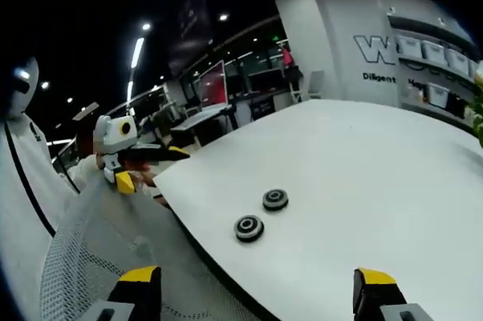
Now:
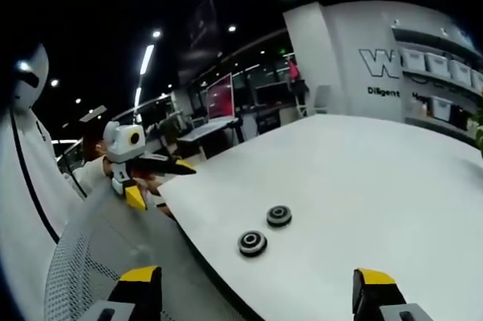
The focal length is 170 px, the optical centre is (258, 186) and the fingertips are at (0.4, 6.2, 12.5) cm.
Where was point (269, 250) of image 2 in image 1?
[266, 234]
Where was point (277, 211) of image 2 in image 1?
[273, 195]
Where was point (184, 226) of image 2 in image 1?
[180, 215]
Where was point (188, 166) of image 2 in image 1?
[181, 150]
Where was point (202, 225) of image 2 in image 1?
[197, 212]
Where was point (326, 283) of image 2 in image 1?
[326, 270]
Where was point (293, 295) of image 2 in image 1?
[292, 281]
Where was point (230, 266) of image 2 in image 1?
[227, 253]
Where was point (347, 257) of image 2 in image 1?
[345, 243]
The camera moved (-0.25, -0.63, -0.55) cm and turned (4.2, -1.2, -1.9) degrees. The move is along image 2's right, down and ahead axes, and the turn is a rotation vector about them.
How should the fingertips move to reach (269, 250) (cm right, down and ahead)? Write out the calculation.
In image 1: (266, 234)
Lens distortion: small
Without the rotation = (266, 234) rotated by (-4.2, 1.2, 1.9) degrees = (268, 248)
Disparity in y = 248 - 250 = -2 px, too small to triangulate
Estimated depth ≈ 24.5 cm
Right of the camera ≈ 1.7 cm
Down from the camera ≈ 9.7 cm
Offset = (right, down, depth) - fingertips = (1.7, 9.7, 24.5) - (0.4, 6.2, 12.5) = (1.3, 3.5, 12.0) cm
Between the fingers? no
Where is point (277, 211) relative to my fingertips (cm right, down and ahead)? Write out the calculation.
In image 1: (273, 195)
Lens distortion: small
Without the rotation = (273, 195) rotated by (-4.2, 1.2, 1.9) degrees = (276, 208)
Disparity in y = 208 - 211 = -3 px, too small to triangulate
Estimated depth ≈ 29.1 cm
Right of the camera = (x - centre x) × depth / focal length = (277 - 258) × 29.1 / 170 = 3.3 cm
Down from the camera = (y - centre y) × depth / focal length = (211 - 186) × 29.1 / 170 = 4.3 cm
Offset = (right, down, depth) - fingertips = (3.3, 4.3, 29.1) - (0.4, 6.2, 12.5) = (2.9, -1.9, 16.6) cm
Between the fingers? no
